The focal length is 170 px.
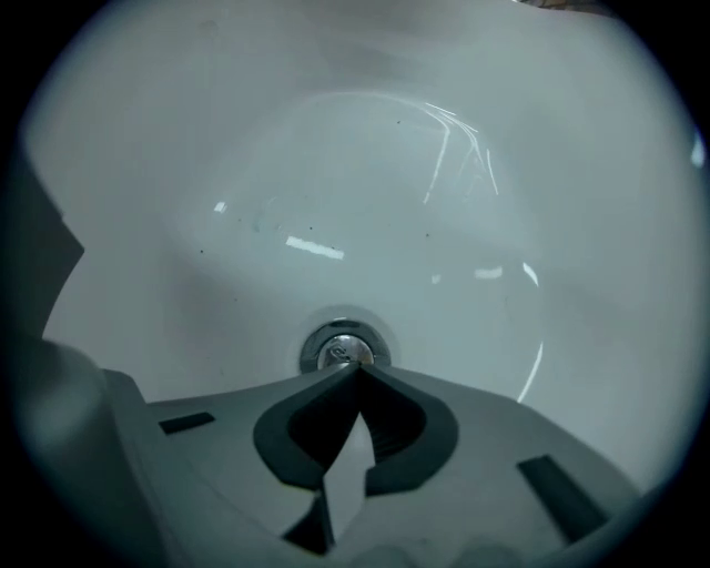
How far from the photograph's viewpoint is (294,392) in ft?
0.22

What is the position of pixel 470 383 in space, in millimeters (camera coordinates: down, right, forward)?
(143, 162, 188)

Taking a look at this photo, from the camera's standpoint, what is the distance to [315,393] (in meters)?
0.07

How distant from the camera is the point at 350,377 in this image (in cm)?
9.1

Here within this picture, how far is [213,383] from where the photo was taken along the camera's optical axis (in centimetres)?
14.7

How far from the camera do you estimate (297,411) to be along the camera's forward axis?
0.186ft

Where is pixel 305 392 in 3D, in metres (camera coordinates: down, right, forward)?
(0.051, -0.024, 0.068)

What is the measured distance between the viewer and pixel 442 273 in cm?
19.9

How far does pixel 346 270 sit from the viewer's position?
18.4 centimetres

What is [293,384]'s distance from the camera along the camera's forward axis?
0.241 ft

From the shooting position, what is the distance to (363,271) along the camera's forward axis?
7.32 inches
